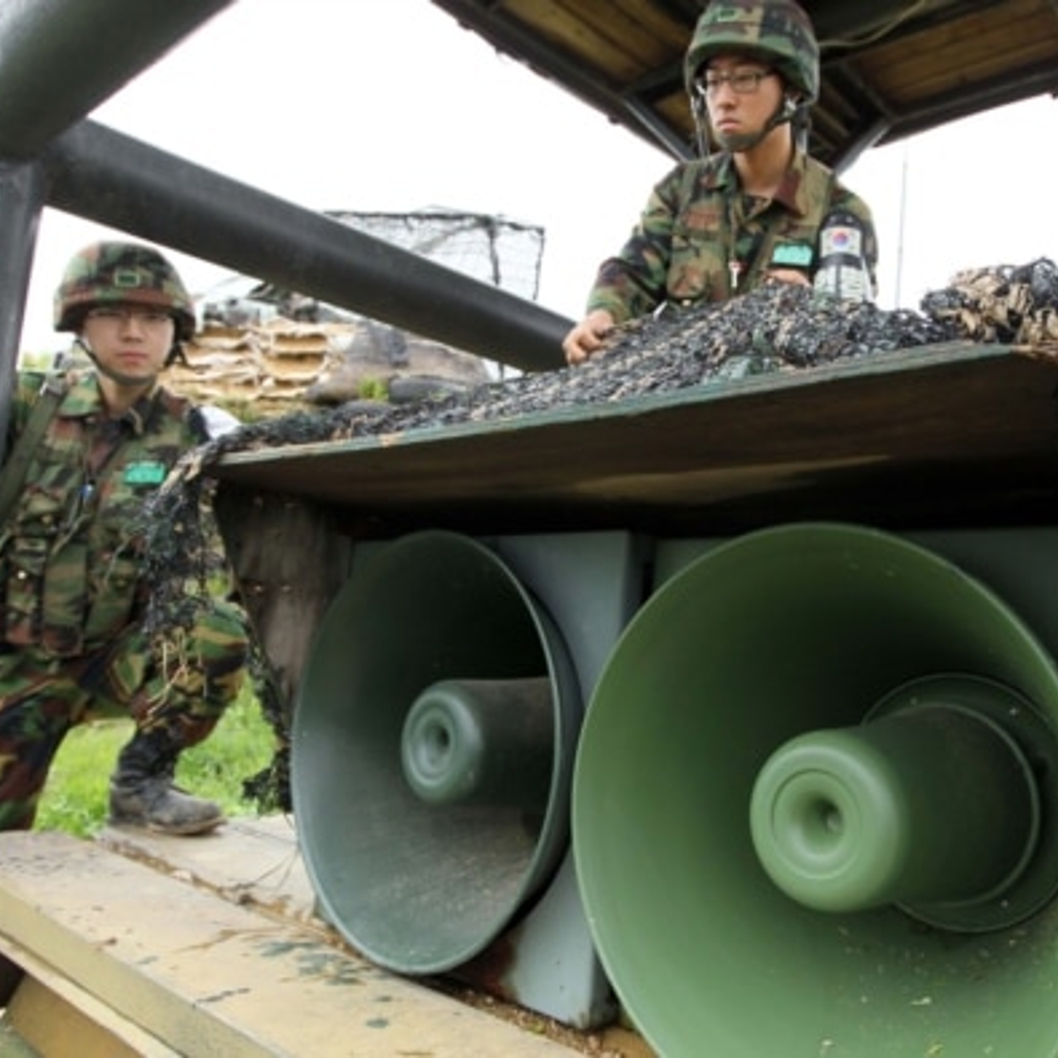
what's the real distance the camouflage helmet at (121, 285) to the loudspeaker cone at (432, 753) About 4.8 ft apart.
what's the real distance the camouflage trousers at (79, 695) to the spot at (137, 432) About 1.7 ft apart.
what's the real distance the spot at (60, 542) to the horizontal metal pipe at (290, 245) About 2.5 ft apart.
what's the real distance the spot at (638, 716) to the spot at (427, 571) About 1.6 ft apart.
Looking at this photo, is the camouflage trousers at (79, 695) farther from the camera than the spot at (638, 716)? True or false? True.
Need the closer of the loudspeaker cone at (432, 753) and the camouflage helmet at (121, 285) to the camera. The loudspeaker cone is in front.
What's the camera depth reading for the horizontal metal pipe at (290, 245)? Approximately 9.5 ft.
How far into the scene is the spot at (60, 542), counting from the camera? Around 10.5 ft.
